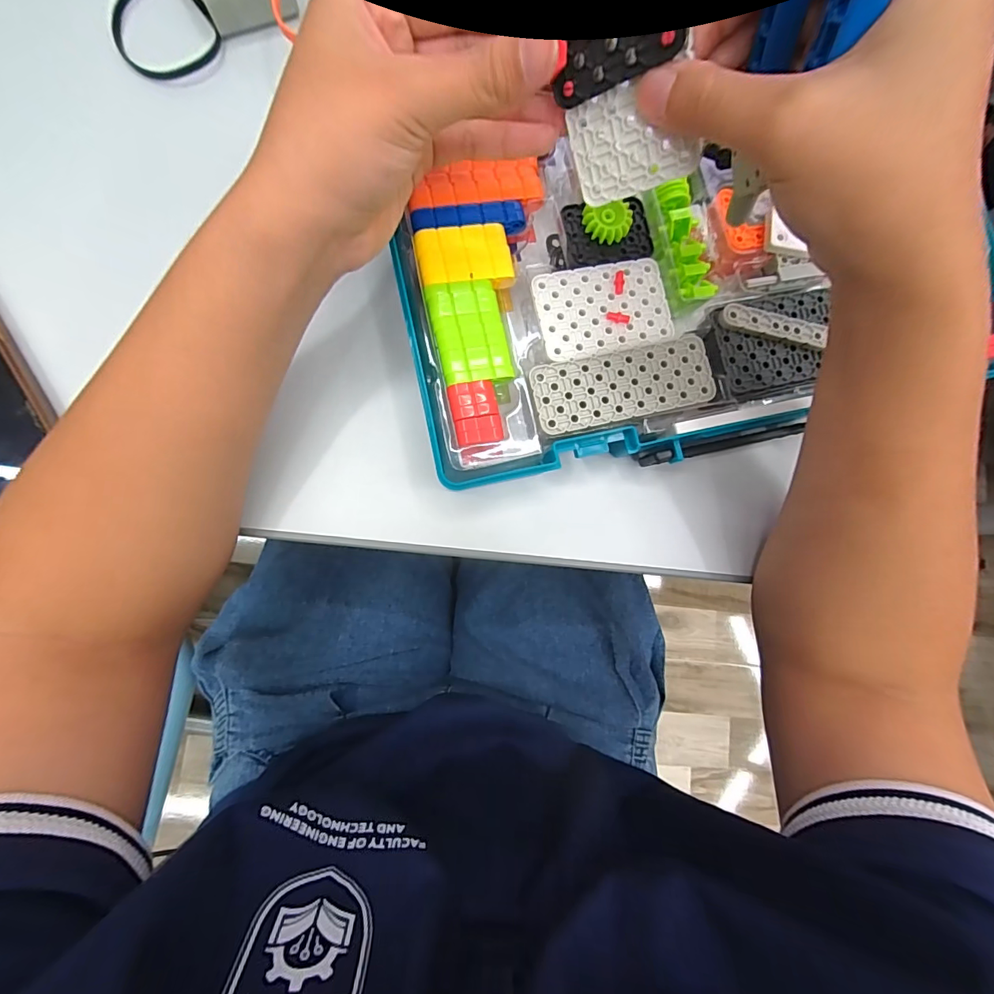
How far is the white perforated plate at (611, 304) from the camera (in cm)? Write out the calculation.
Opposite edges: (537, 321), (666, 295)
Physical size ~ 7.3 cm
Size in the image = sqrt((666 - 537)**2 + (321 - 295)**2) = 132 px
Focal length ~ 450 px
Distance = focal length * physical size / size in the image = 450 * 7.3 / 132 = 24.9 cm
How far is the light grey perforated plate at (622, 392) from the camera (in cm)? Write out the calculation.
Opposite edges: (534, 406), (711, 369)
Physical size ~ 9.9 cm
Size in the image = sqrt((711 - 534)**2 + (406 - 369)**2) = 181 px
Distance = focal length * physical size / size in the image = 450 * 9.9 / 181 = 24.6 cm
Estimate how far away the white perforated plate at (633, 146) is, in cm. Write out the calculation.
Opposite edges: (581, 196), (700, 148)
Physical size ~ 5.4 cm
Size in the image = sqrt((700 - 581)**2 + (196 - 148)**2) = 128 px
Distance = focal length * physical size / size in the image = 450 * 5.4 / 128 = 19.0 cm
